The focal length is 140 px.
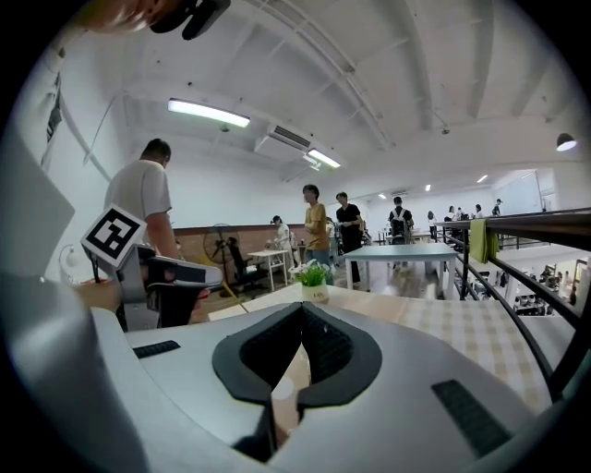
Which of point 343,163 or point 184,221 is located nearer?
point 184,221

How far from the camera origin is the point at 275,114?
6.849 ft

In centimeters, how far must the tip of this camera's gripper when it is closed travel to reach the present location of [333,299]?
53.9

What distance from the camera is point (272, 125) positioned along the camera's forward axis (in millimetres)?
1908

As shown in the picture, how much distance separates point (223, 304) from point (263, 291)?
2.518ft

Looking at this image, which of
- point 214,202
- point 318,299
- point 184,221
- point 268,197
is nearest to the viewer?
point 318,299

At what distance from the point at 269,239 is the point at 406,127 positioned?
4478 millimetres

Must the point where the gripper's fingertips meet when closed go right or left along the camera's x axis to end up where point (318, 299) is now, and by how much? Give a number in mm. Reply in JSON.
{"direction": "right", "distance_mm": 87}

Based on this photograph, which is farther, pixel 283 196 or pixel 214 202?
pixel 283 196

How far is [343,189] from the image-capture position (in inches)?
179.24

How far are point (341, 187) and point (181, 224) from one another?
4.63 meters

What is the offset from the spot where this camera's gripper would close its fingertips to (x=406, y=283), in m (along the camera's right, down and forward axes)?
(1.803, 0.748, 1.804)

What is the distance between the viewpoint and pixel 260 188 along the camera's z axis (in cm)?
345.6

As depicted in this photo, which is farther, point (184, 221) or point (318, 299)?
point (184, 221)

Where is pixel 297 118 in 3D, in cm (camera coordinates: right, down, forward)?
(-2.1, -229.5, 227.4)

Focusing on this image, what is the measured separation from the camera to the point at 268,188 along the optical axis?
3624 millimetres

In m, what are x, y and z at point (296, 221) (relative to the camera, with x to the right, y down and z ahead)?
(-0.062, -0.434, 4.335)

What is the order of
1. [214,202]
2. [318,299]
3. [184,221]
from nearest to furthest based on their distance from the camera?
[318,299]
[184,221]
[214,202]

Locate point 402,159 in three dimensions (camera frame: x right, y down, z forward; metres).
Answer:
(2.887, -2.120, 3.081)

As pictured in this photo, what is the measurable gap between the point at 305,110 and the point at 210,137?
193.6 centimetres

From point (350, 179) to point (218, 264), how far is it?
4.50m

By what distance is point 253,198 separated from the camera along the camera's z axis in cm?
330.6

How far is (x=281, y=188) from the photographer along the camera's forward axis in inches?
154.90

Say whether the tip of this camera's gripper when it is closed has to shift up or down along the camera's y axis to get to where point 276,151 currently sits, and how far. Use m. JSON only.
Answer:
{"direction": "up", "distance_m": 1.682}

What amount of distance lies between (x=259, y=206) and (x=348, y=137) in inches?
111.63

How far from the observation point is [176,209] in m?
2.13

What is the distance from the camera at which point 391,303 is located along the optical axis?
17.79 inches
